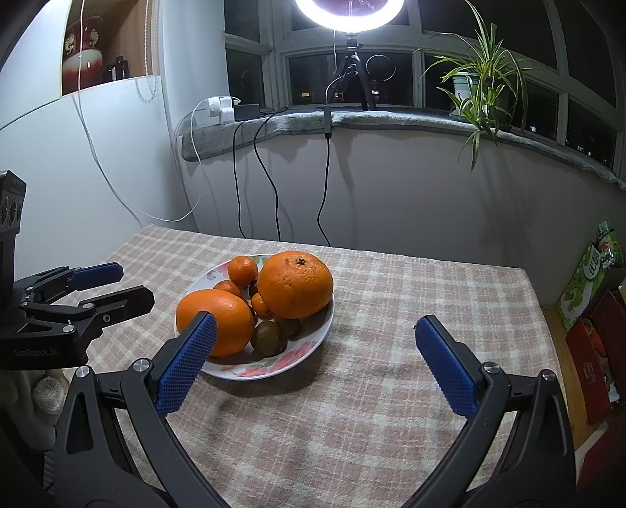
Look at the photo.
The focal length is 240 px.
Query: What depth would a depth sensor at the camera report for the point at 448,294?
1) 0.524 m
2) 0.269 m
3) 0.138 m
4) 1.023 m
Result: 2) 0.269 m
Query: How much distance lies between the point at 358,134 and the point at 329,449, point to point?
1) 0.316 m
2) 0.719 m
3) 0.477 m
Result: 3) 0.477 m
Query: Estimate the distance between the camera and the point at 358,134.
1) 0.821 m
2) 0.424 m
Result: 2) 0.424 m
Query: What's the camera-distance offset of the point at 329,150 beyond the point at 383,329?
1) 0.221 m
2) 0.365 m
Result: 1) 0.221 m
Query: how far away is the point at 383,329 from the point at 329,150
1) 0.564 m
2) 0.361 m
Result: 2) 0.361 m
